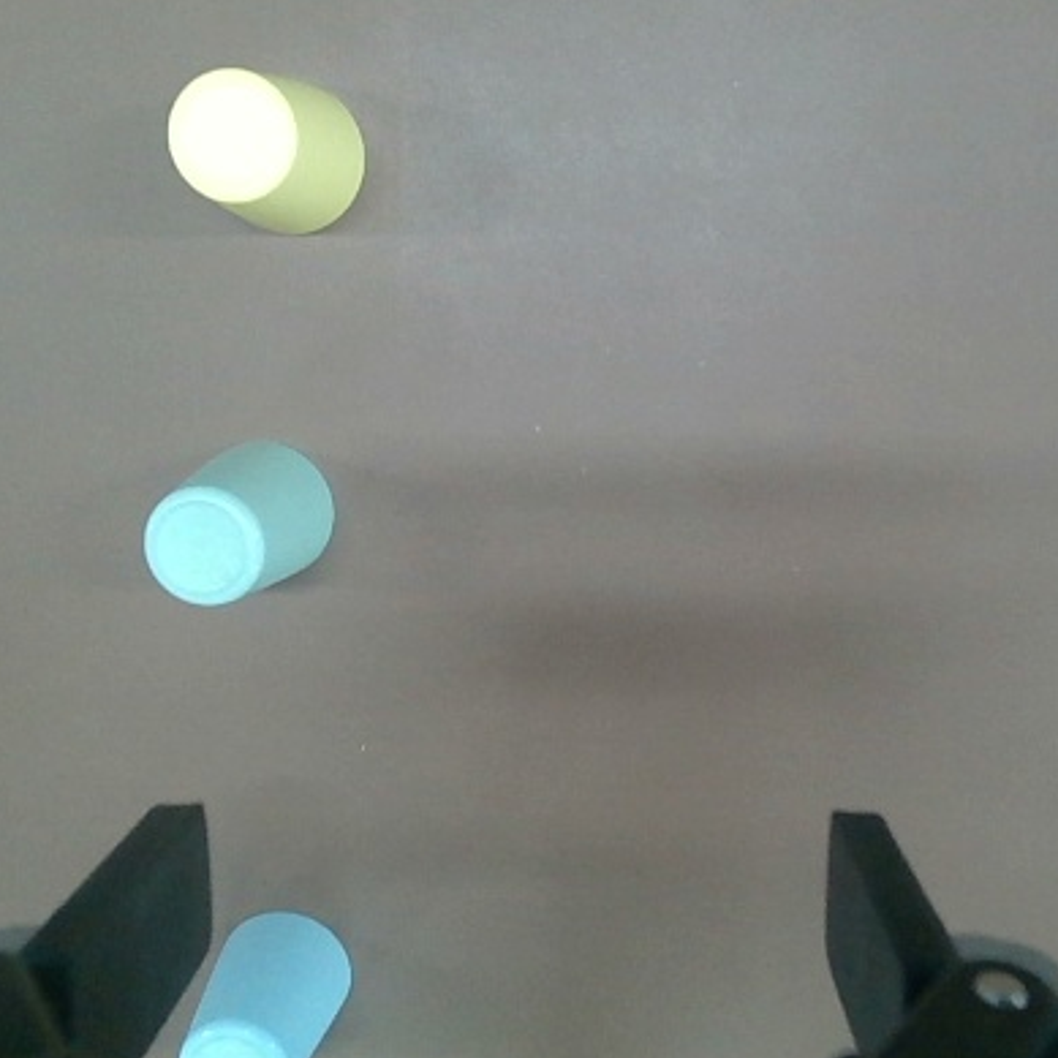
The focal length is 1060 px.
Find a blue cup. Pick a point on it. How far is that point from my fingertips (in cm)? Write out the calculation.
Where the fingertips would meet: at (530, 836), depth ≈ 16.4 cm
Blue cup: at (265, 1010), depth ≈ 53.5 cm
Forward = object depth - fingertip depth = 53.5 - 16.4 = 37.1 cm
Right of the fingertips ≈ -16.1 cm
Down from the fingertips ≈ 22.6 cm
Straight-line distance = √(forward² + right² + down²) = √(37.1² + (-16.1)² + 22.6²) = 46.3 cm
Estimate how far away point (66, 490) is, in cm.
56.3
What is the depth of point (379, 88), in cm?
52.6
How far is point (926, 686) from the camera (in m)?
0.567
